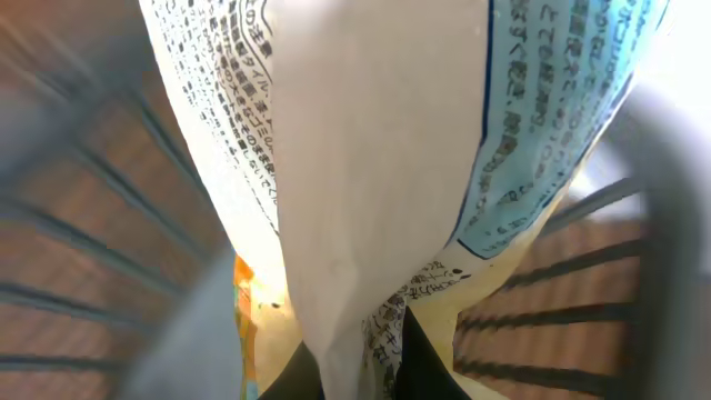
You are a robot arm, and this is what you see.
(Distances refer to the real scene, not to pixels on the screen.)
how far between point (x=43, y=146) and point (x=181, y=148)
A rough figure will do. 8 cm
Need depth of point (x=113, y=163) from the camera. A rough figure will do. 20 cm
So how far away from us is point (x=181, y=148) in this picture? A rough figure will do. 24 cm
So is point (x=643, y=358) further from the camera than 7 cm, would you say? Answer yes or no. Yes
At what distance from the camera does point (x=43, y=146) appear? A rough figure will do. 16 cm
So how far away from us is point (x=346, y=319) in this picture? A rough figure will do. 7 cm
